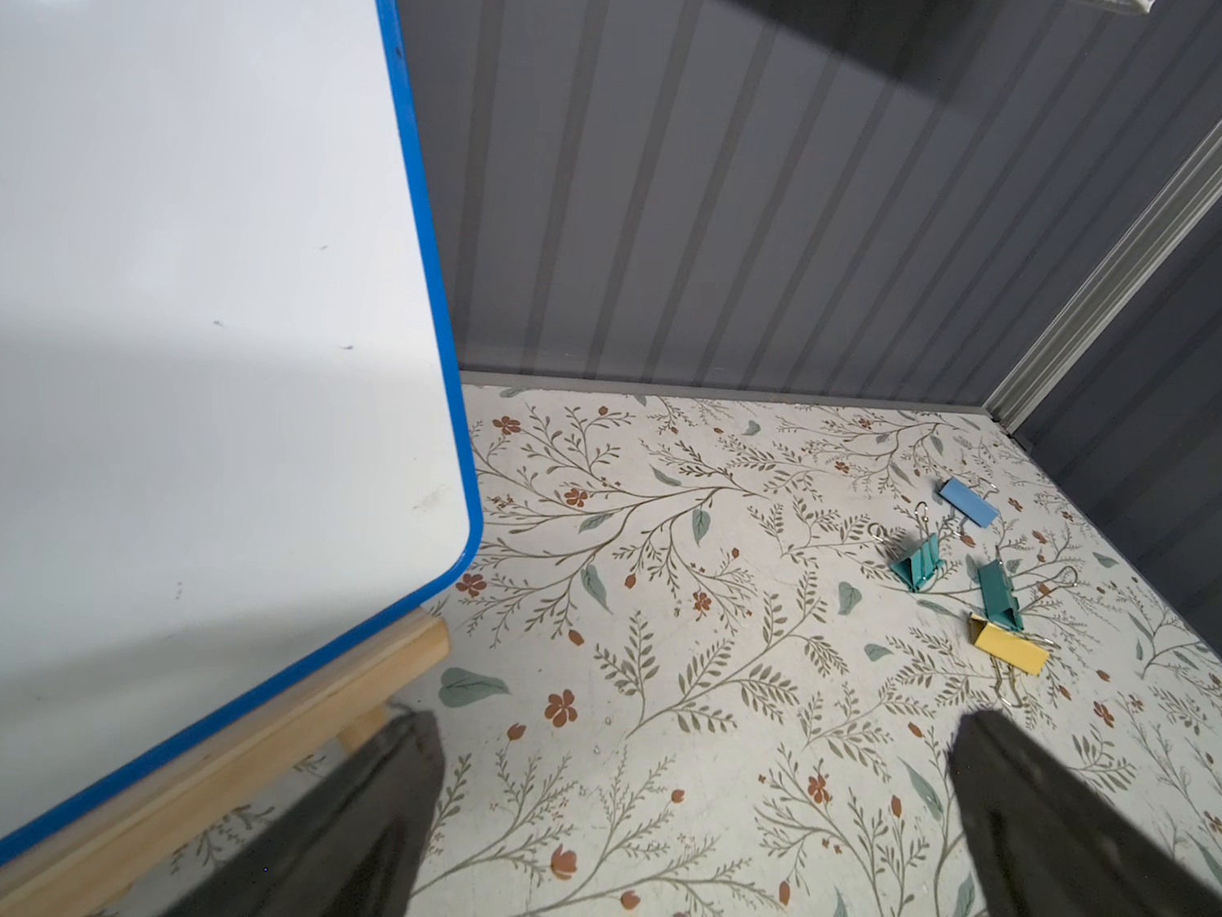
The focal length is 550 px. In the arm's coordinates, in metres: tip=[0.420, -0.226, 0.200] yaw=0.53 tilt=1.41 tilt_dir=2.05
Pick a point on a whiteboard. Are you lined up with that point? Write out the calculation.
Whiteboard: pixel (196, 496)
Going straight down, the gripper lands: below the image
Gap right in the image: about -0.121 m
Gap up in the image: about 0.057 m
Image right, in the arm's axes = (cos(yaw), sin(yaw)) = (cos(0.53), sin(0.53)) = (0.863, 0.506)
Image up, in the arm's axes = (-sin(yaw), cos(yaw)) = (-0.506, 0.863)
Move = gap right * image right + gap up * image up = -0.121 * (0.863, 0.506) + 0.057 * (-0.506, 0.863) = (-0.133, -0.012) m
New position = tip + move = (0.420, -0.226) + (-0.133, -0.012) = (0.287, -0.238) m
Distance to move = sqrt((-0.133)^2 + (-0.012)^2) = 0.134 m
Lined up (within 0.02 m)? 0.134 >= 0.02, so no
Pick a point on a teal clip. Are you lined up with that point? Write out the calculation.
Teal clip: pixel (1000, 601)
Going straight down, the gripper lands: below the image
Gap right in the image: about 0.314 m
Gap up in the image: about 0.223 m
Image right, in the arm's axes = (cos(yaw), sin(yaw)) = (cos(0.53), sin(0.53)) = (0.863, 0.506)
Image up, in the arm's axes = (-sin(yaw), cos(yaw)) = (-0.506, 0.863)
Move = gap right * image right + gap up * image up = 0.314 * (0.863, 0.506) + 0.223 * (-0.506, 0.863) = (0.158, 0.351) m
New position = tip + move = (0.420, -0.226) + (0.158, 0.351) = (0.578, 0.125) m
Distance to move = sqrt(0.158^2 + 0.351^2) = 0.385 m
Lined up (within 0.02 m)? 0.385 >= 0.02, so no
